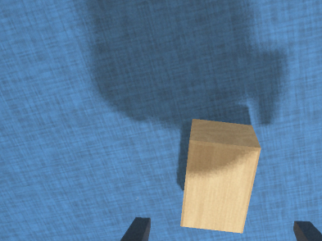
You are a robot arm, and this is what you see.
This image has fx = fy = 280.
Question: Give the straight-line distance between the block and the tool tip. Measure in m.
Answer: about 0.032 m

